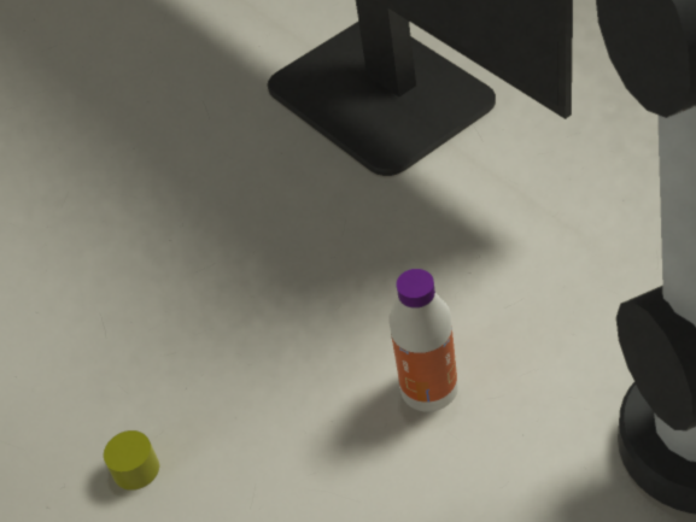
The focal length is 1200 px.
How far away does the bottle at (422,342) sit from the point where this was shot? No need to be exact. 3 ft
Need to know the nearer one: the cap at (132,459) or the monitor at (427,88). the cap
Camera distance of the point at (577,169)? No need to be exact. 4 ft
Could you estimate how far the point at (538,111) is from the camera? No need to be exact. 4 ft
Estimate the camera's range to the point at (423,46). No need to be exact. 4 ft
